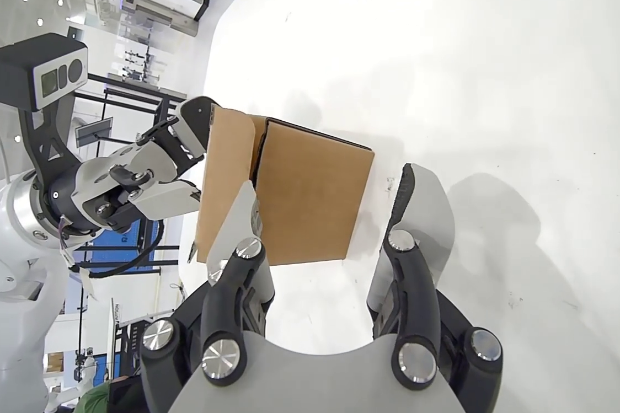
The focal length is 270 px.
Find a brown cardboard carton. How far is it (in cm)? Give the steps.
Location: (309, 179)
Edge pixels: (272, 264), (295, 126)
Size in the image = sqrt((295 - 272)^2 + (264 - 126)^2) = 140 px
Physical size: about 8.1 cm
Distance from the camera = focal length * physical size / size in the image = 270 * 8.1 / 140 = 15.6 cm
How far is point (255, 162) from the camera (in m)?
0.132
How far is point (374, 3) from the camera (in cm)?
20.0
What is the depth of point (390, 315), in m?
0.069
